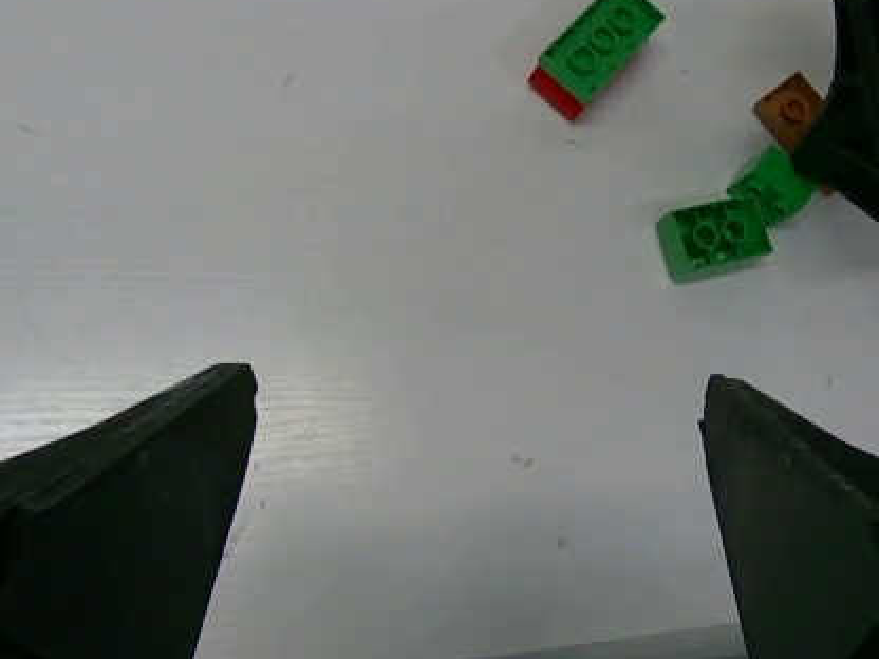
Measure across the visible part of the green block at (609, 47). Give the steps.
True size ≈ 3.1 cm
Edge pixels: (580, 18), (625, 63)
Size in the image = sqrt((625 - 580)^2 + (63 - 18)^2) = 64 px
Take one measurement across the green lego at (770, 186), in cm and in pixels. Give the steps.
True size ≈ 3.1 cm
Edge pixels: (751, 167), (795, 213)
Size in the image = sqrt((795 - 751)^2 + (213 - 167)^2) = 64 px
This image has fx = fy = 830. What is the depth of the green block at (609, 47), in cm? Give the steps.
Depth = focal length * true size / size in the image = 830 * 3.1 / 64 = 40.2 cm
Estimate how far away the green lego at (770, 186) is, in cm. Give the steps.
Depth = focal length * true size / size in the image = 830 * 3.1 / 64 = 40.2 cm
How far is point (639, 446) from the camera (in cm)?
39.2
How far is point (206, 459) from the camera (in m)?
0.129
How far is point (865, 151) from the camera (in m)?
0.347
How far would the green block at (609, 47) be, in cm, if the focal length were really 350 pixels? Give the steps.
Depth = focal length * true size / size in the image = 350 * 3.1 / 64 = 17.0 cm
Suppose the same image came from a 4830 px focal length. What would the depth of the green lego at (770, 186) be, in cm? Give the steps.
Depth = focal length * true size / size in the image = 4830 * 3.1 / 64 = 234.0 cm
